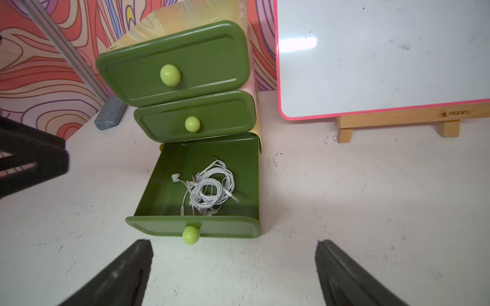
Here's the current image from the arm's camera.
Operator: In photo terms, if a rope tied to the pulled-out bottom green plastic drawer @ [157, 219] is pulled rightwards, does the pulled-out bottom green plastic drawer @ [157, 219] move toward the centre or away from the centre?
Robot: Toward the centre
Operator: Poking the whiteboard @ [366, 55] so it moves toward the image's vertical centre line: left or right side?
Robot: Right
